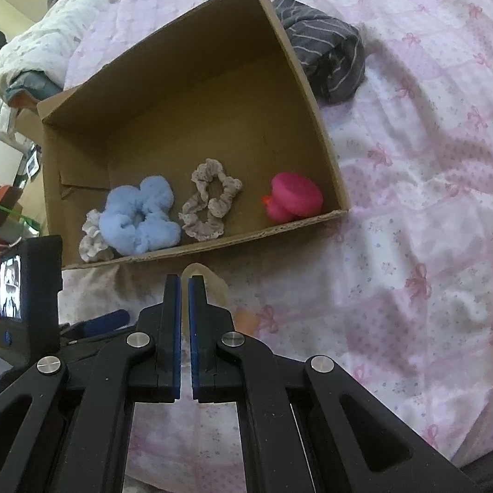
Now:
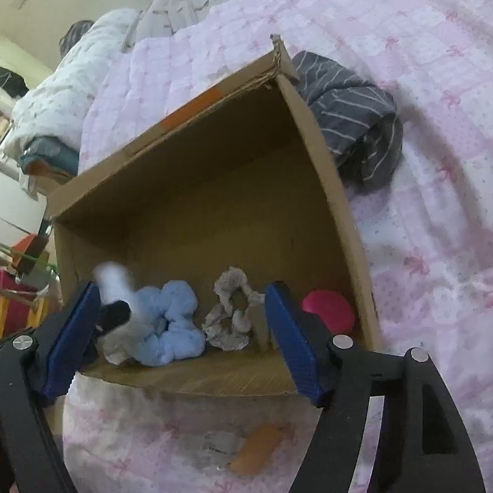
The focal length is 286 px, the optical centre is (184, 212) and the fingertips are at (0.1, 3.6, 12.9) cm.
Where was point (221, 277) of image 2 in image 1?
[198, 168]
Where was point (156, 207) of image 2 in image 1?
[138, 115]
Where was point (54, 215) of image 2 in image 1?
[41, 121]
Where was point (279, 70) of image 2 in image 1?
out of view
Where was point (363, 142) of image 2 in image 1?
[328, 58]
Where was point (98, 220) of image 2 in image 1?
[82, 123]
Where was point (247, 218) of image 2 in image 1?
[223, 118]
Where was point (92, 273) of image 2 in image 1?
[74, 174]
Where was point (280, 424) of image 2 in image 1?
[258, 310]
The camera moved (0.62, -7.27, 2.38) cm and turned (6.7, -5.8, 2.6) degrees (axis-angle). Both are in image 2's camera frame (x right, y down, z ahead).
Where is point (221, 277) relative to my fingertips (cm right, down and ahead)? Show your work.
Same point in image 1: (198, 168)
Lens distortion: small
Corrected for the turn = (198, 168) rotated by (-6.7, 5.8, -2.6) degrees = (226, 200)
Parallax in y = 200 - 277 = -77 px
Pixels from centre = 200 - 212 = -12 px
Depth = (focal length · move down - pixels from centre · move ahead) / parallax = (286 · (-7.27) - (-12) · 2.38) / (-77) = (-2079.22 - (-28.56)) / (-77) = -2050.66 / (-77) = 26.6 cm
Right of the camera ≈ 3.6 cm
Down from the camera ≈ 6.2 cm
From the fingertips = (right, down, depth) - fingertips = (3.6, 6.2, 26.6) - (0.1, 3.6, 12.9) = (3.5, 2.6, 13.7) cm
Would the fingertips close on that exact spot? no
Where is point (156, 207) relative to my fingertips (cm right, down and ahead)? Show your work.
Same point in image 1: (138, 115)
Lens distortion: too large to triangulate
Estimated depth ≈ 33.4 cm
Right of the camera = (x - centre x) · depth / focal length = (156 - 184) · 33.4 / 286 = -3.3 cm
Down from the camera = (y - centre y) · depth / focal length = (207 - 212) · 33.4 / 286 = -0.6 cm
From the fingertips = (right, down, depth) - fingertips = (-3.3, -0.6, 33.4) - (0.1, 3.6, 12.9) = (-3.4, -4.2, 20.5) cm
Would the fingertips close on that exact spot? no
